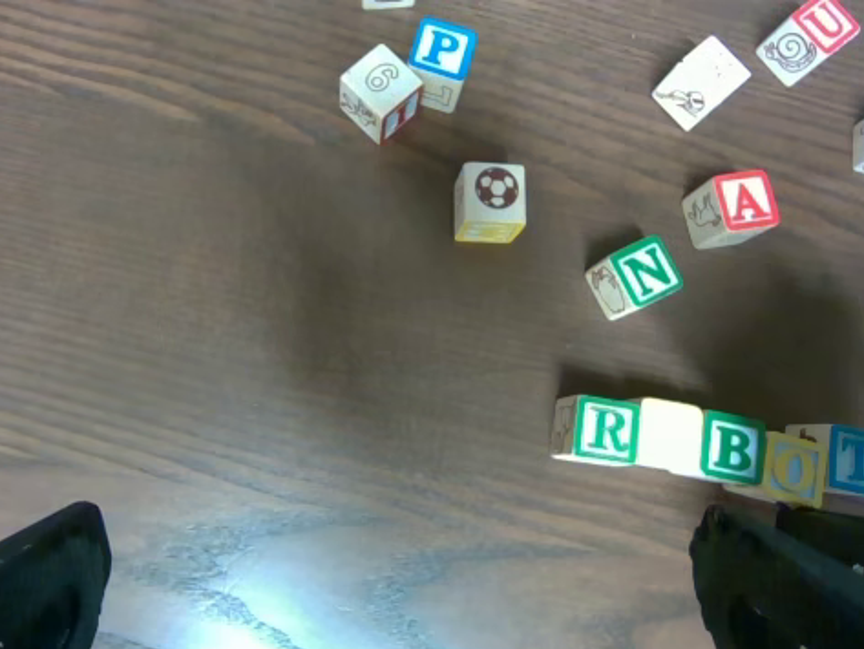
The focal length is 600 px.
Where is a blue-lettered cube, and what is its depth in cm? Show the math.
Location: (446, 42)
Edges: (410, 55), (467, 74)
Size in the image = sqrt((467 - 410)^2 + (74 - 55)^2) = 60 px
Real size: about 3.0 cm
Distance = focal length * real size / size in the image = 600 * 3.0 / 60 = 30.0 cm
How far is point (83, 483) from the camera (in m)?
0.272
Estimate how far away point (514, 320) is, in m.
0.304
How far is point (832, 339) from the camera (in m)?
0.317
